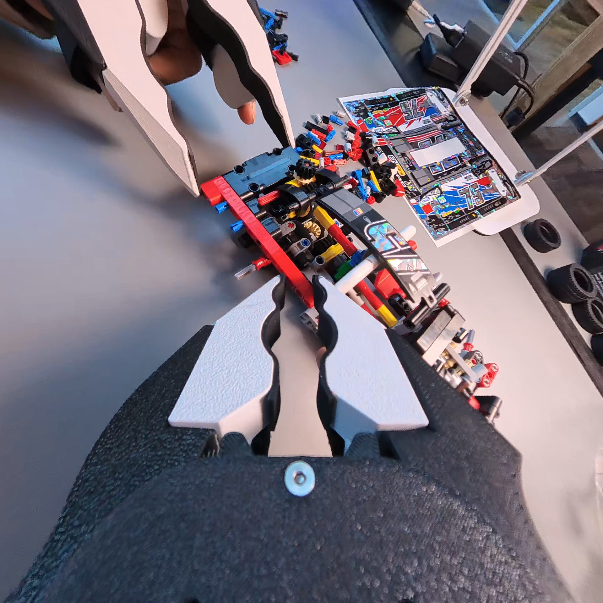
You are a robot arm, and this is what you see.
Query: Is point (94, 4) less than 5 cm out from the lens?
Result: No.
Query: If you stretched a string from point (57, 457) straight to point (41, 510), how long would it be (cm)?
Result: 2.1 cm.
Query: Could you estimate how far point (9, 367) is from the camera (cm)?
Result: 12.9 cm.
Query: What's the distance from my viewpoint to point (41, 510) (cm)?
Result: 11.6 cm.
